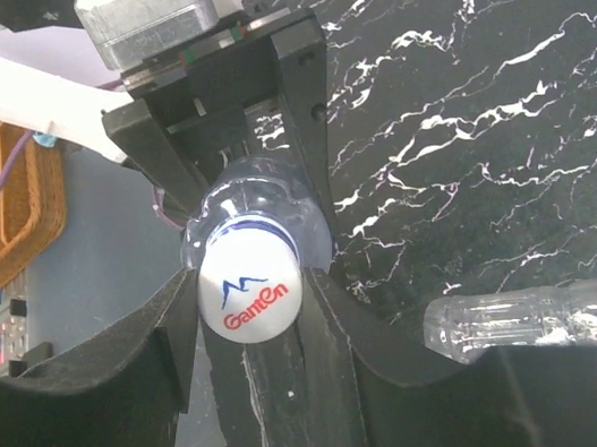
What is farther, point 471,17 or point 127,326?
point 471,17

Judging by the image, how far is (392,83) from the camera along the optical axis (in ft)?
1.71

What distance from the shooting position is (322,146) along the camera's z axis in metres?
0.25

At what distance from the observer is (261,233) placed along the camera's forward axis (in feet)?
0.48

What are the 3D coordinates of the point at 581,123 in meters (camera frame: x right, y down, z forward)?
(0.226, -0.080, 0.410)

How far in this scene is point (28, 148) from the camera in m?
0.82

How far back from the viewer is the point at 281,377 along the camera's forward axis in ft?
1.65

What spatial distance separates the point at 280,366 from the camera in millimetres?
506

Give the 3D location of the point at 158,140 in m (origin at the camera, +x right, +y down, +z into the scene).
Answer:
(-0.064, -0.037, 0.217)

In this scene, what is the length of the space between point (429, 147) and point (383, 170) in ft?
0.16

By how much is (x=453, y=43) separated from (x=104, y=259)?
0.55 m

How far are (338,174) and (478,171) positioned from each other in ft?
0.47

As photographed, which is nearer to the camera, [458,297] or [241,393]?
[458,297]

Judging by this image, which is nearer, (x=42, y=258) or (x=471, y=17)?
(x=471, y=17)

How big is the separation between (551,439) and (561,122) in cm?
44.5

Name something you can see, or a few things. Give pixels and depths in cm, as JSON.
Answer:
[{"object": "red-and-blue logo", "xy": [249, 297], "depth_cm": 14.6}]

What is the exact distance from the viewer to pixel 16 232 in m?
0.81

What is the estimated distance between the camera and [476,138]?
45.5 centimetres
